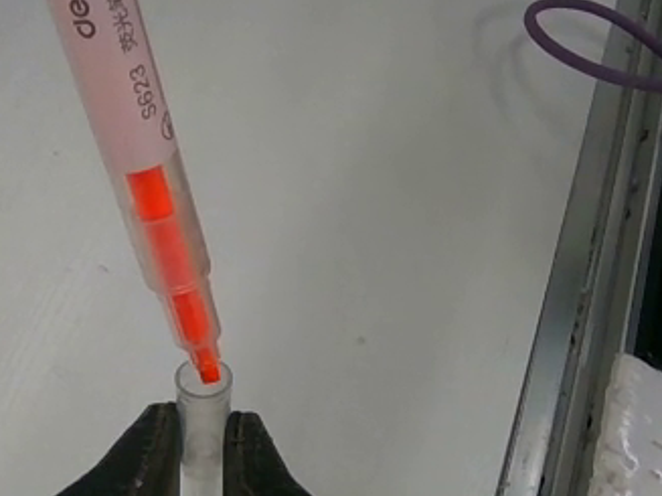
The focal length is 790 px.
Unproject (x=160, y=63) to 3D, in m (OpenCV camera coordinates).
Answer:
(-0.089, -0.096, 0.418)

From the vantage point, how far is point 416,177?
457 mm

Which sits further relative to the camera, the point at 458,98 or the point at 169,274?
the point at 458,98

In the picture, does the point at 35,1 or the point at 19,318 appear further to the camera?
the point at 35,1

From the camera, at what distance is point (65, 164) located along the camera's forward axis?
0.371m

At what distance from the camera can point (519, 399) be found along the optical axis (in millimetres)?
425

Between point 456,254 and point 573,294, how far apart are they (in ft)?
0.261

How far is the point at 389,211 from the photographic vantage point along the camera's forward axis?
440 millimetres

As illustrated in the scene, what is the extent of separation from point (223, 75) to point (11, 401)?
0.685ft

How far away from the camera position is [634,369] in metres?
0.460

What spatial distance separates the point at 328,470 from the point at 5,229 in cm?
18.5

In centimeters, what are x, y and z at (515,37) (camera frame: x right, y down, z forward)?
(11.6, -13.3, 54.0)

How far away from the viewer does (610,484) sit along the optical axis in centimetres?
42.4

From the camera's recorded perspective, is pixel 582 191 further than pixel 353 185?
Yes

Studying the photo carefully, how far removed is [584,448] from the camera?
0.433m

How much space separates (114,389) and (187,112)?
154 mm

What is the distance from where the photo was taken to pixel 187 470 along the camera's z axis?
0.494 ft
